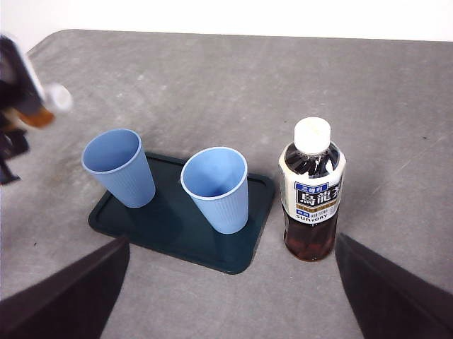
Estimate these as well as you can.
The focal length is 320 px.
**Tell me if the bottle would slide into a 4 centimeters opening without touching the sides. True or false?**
false

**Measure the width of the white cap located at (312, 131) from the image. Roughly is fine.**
about 3 centimeters

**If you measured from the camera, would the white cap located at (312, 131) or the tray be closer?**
the white cap

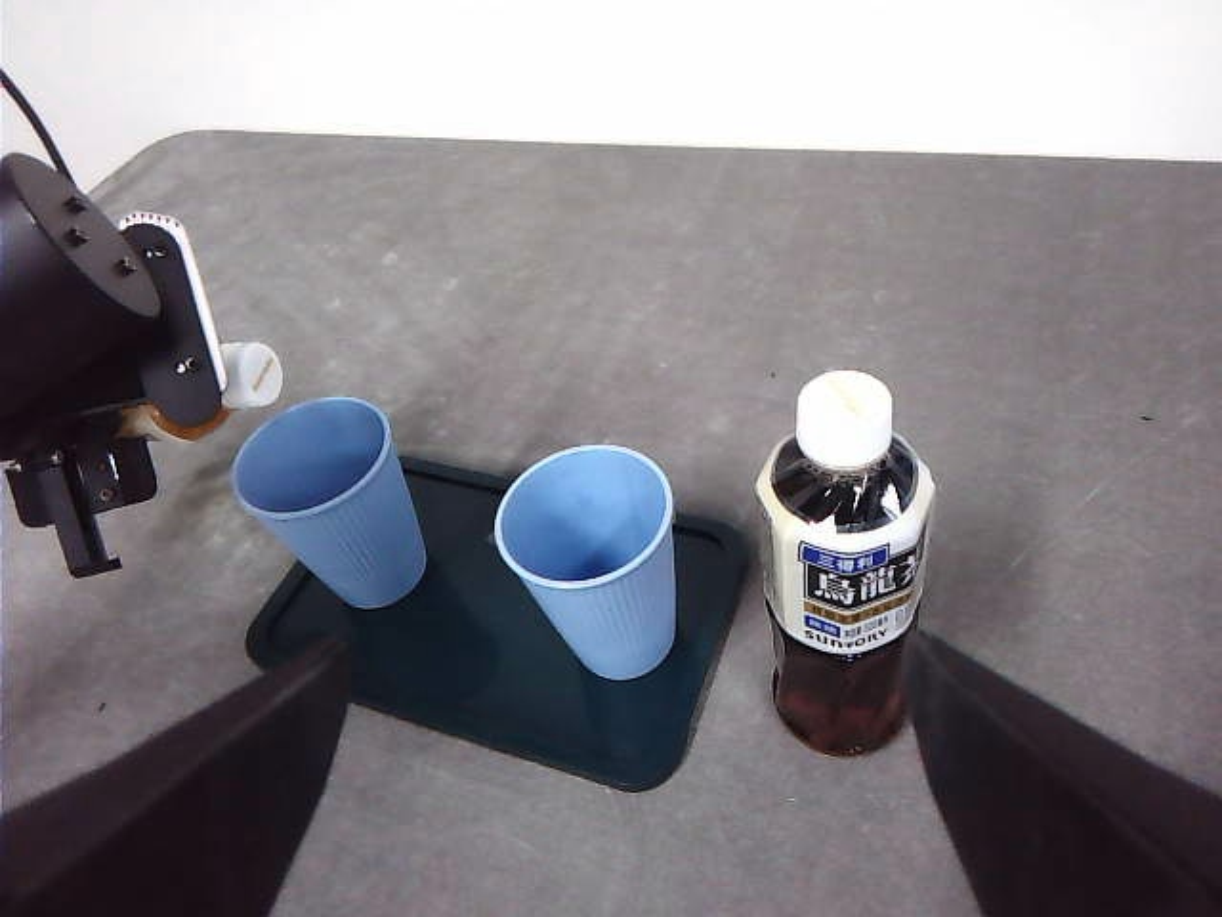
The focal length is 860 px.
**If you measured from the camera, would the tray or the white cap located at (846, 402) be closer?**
the white cap

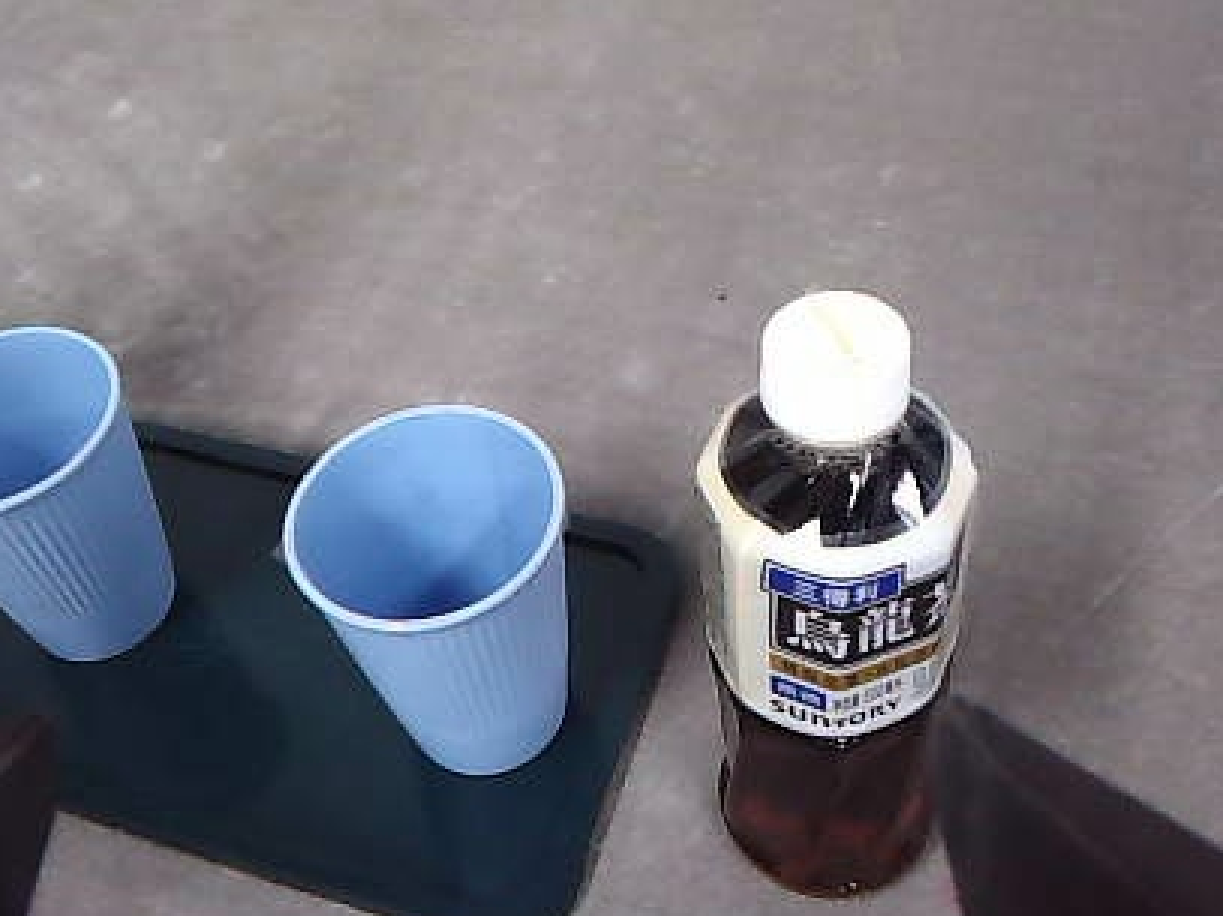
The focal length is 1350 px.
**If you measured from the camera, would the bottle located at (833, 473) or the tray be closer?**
the bottle

